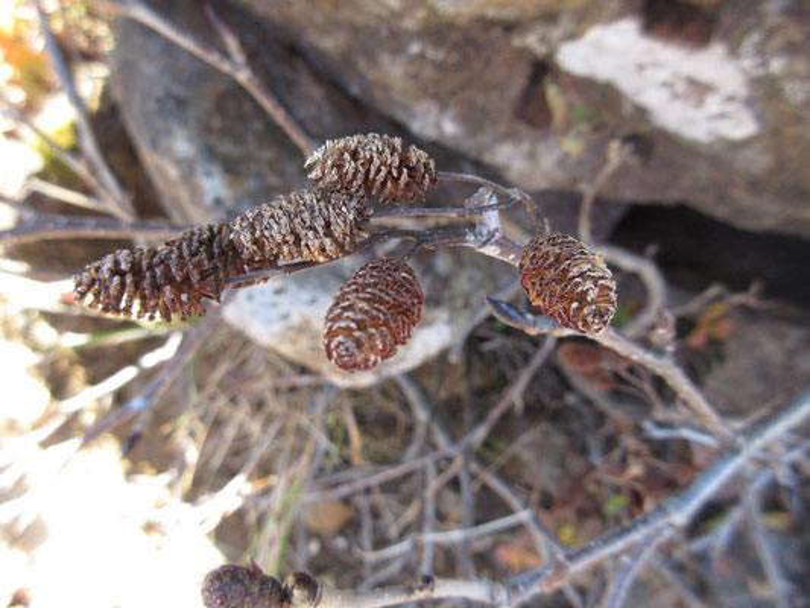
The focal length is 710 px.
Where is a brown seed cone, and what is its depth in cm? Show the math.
Location: (164, 275)
Edge pixels: (76, 297), (268, 263)
Apparent size = sqrt((268 - 76)^2 + (297 - 263)^2) = 195 px
Actual size: about 2.1 cm
Depth = focal length * actual size / apparent size = 710 * 2.1 / 195 = 7.6 cm
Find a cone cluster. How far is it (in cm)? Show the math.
Location: (222, 257)
Edge pixels: (76, 300), (365, 209)
Apparent size = sqrt((365 - 76)^2 + (300 - 209)^2) = 303 px
Actual size: about 3.3 cm
Depth = focal length * actual size / apparent size = 710 * 3.3 / 303 = 7.7 cm
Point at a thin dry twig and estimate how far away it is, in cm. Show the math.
Location: (626, 351)
Edge pixels: (490, 297), (733, 433)
Apparent size = sqrt((733 - 490)^2 + (433 - 297)^2) = 278 px
Actual size: about 4.0 cm
Depth = focal length * actual size / apparent size = 710 * 4.0 / 278 = 10.2 cm
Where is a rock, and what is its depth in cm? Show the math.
Location: (316, 291)
Edge pixels: (228, 321), (496, 285)
Apparent size = sqrt((496 - 228)^2 + (321 - 285)^2) = 270 px
Actual size: about 5.9 cm
Depth = focal length * actual size / apparent size = 710 * 5.9 / 270 = 15.5 cm
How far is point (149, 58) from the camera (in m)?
0.16
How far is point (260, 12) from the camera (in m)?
0.16
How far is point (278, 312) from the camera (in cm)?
15.3
